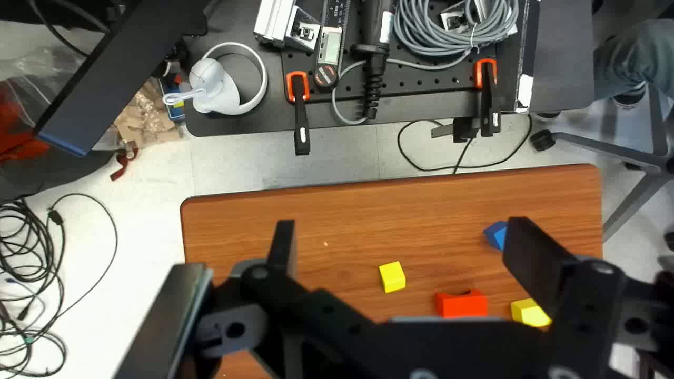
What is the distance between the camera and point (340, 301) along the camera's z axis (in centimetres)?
9.4

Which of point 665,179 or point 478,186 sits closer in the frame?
point 478,186

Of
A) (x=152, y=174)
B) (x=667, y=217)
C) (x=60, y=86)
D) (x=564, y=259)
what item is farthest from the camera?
(x=667, y=217)

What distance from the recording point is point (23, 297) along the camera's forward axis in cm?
124.6

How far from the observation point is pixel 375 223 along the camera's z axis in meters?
0.536

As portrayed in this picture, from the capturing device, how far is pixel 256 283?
0.108 m

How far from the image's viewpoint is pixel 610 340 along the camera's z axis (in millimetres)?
81

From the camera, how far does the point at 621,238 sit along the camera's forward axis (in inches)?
55.57

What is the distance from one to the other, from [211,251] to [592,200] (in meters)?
0.541

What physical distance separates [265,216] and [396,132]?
0.878 metres

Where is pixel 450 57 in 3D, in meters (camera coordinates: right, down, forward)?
(0.164, -0.191, 0.553)

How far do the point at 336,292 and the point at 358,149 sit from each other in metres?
0.826

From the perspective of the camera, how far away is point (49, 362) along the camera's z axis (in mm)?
1273

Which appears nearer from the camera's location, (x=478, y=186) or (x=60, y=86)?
(x=478, y=186)

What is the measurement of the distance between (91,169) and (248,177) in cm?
46.1

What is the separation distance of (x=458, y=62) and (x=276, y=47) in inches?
10.27

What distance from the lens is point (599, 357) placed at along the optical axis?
7.4 cm

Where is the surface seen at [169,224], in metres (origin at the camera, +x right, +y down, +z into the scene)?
(-0.548, 0.112, 1.278)

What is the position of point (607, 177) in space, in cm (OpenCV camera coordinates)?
(102.9, -4.9, 146.3)

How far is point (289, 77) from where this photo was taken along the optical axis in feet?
1.733

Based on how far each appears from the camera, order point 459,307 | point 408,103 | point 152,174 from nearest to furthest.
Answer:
1. point 459,307
2. point 408,103
3. point 152,174

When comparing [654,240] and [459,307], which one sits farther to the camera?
[654,240]

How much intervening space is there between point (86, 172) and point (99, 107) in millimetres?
861
